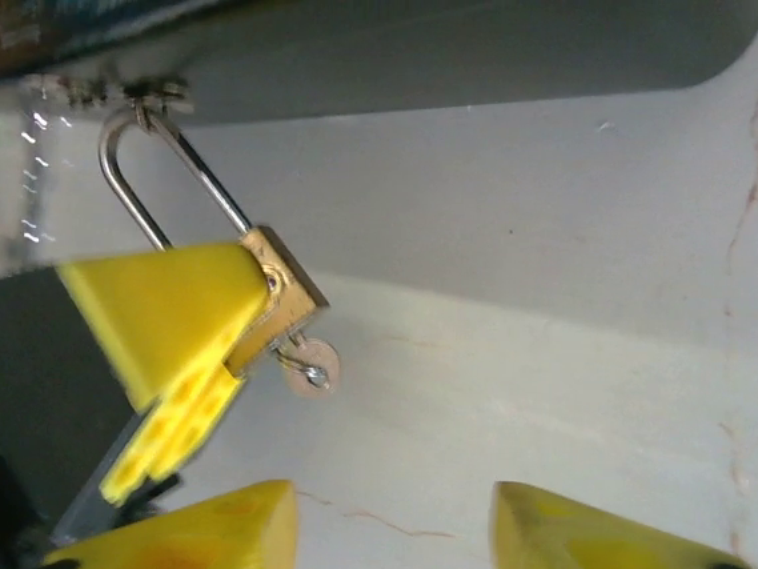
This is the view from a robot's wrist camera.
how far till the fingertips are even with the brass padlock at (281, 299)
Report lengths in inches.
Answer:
Roughly 1.8 in.
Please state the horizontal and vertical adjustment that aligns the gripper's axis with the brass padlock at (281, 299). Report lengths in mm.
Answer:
It's 27 mm left and 20 mm up in the gripper's frame.
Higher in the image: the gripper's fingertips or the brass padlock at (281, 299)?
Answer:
In the image, the brass padlock at (281, 299) appears higher than the gripper's fingertips.
